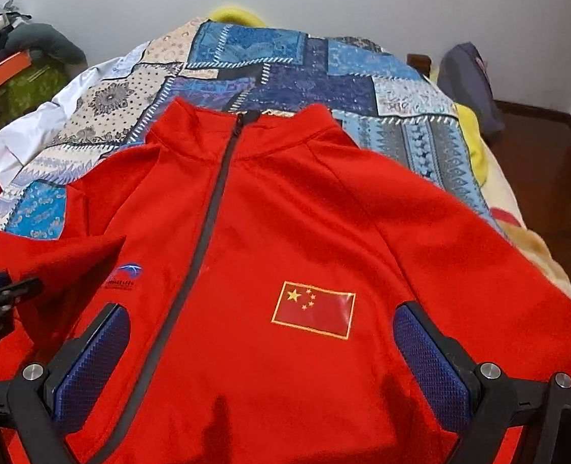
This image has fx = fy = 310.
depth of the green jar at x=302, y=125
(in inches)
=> not found
